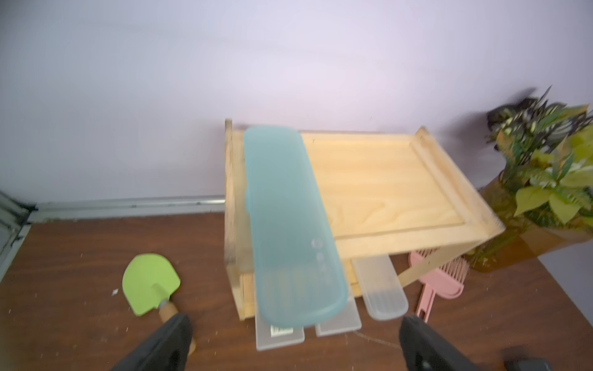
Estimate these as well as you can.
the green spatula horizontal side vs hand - left
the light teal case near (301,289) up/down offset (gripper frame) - 40 millimetres down
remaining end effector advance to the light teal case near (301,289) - 48 millimetres
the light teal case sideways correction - 4 millimetres right
